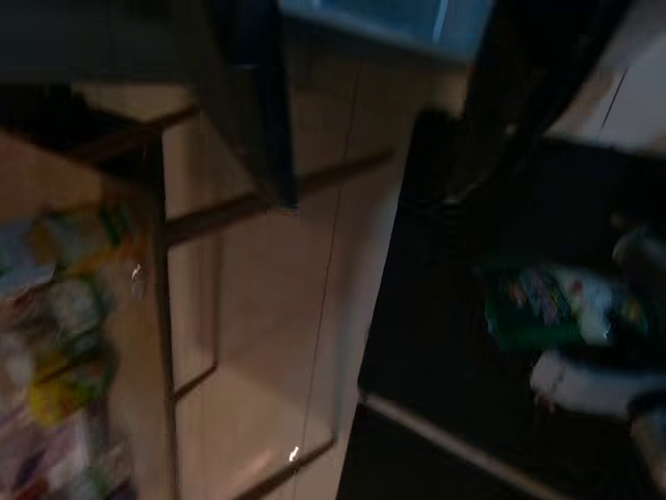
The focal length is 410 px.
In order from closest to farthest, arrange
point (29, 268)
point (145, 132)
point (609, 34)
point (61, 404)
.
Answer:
1. point (609, 34)
2. point (29, 268)
3. point (61, 404)
4. point (145, 132)

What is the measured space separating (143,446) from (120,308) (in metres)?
0.34

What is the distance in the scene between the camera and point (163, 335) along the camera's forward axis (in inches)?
24.56

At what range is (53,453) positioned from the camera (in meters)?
0.76

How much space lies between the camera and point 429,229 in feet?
3.39

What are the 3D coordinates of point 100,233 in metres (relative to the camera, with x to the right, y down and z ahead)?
(-0.300, -0.028, 0.524)

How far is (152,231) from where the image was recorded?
0.56m

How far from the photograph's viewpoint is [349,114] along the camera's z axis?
105.3 cm

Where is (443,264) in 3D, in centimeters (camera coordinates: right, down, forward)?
(27.2, 2.0, 103.9)

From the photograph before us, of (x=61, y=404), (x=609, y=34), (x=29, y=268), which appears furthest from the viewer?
(x=61, y=404)

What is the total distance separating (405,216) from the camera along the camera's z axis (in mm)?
1059

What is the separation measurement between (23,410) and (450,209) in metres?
0.93

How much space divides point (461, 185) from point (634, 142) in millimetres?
906

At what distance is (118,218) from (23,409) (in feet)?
1.38

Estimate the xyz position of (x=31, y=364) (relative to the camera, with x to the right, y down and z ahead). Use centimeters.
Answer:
(-47.4, 16.9, 63.9)

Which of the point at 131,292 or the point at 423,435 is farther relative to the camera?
the point at 423,435

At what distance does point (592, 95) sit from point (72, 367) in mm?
1074

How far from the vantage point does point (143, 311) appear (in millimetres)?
606

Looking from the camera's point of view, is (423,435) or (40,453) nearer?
(40,453)

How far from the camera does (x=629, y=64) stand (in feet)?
2.48

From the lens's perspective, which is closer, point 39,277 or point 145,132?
point 39,277

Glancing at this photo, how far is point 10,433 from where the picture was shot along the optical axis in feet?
2.31

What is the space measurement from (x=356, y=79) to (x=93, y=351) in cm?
81.8
